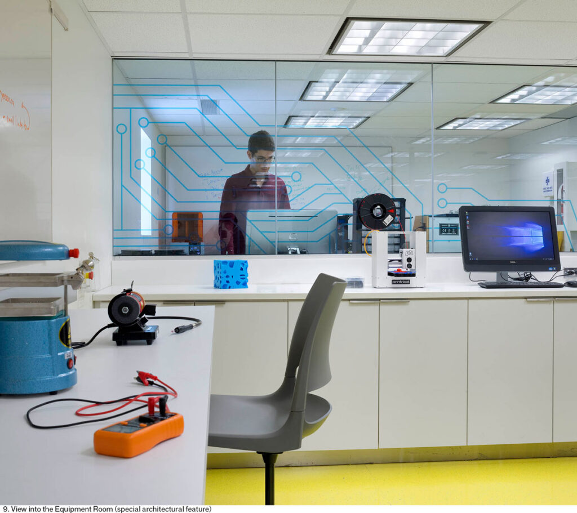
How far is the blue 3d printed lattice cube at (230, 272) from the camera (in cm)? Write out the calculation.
Opposite edges: (213, 274), (248, 274)
True span ≈ 20.5 cm
Span in pixels = 248 − 213 = 35 px
Focal length ≈ 500 px
Distance from the camera = focal length × true span ÷ span in pixels = 500 × 20.5 ÷ 35 = 292.9 cm
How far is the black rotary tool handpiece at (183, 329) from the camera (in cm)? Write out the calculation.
Opposite edges: (173, 331), (194, 325)
True span ≈ 7.2 cm
Span in pixels = √((194 − 173)² + (331 − 325)²) = 22 px
Distance from the camera = focal length × true span ÷ span in pixels = 500 × 7.2 ÷ 22 = 163.6 cm
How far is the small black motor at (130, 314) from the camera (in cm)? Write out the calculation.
Opposite edges: (132, 282), (132, 341)
True span ≈ 17.6 cm
Span in pixels = 341 − 282 = 59 px
Distance from the camera = focal length × true span ÷ span in pixels = 500 × 17.6 ÷ 59 = 149.2 cm
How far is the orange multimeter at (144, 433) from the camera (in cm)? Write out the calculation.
Opposite edges: (93, 450), (184, 421)
True span ≈ 14.5 cm
Span in pixels = √((184 − 93)² + (450 − 421)²) = 96 px
Distance from the camera = focal length × true span ÷ span in pixels = 500 × 14.5 ÷ 96 = 75.5 cm
